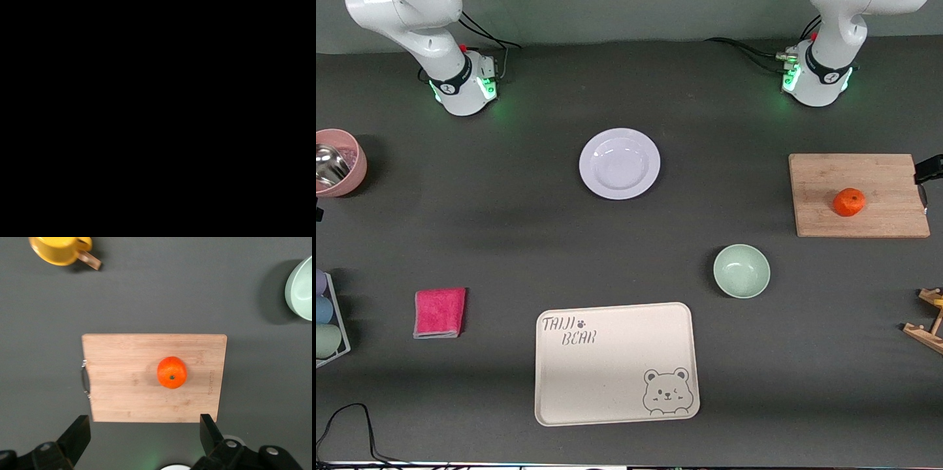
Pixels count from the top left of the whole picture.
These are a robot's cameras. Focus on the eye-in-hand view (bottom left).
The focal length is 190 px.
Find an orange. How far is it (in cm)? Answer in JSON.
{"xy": [171, 372], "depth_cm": 39.7}
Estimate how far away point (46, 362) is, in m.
0.461
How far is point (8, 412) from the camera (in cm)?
50.6
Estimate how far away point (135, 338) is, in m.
0.431
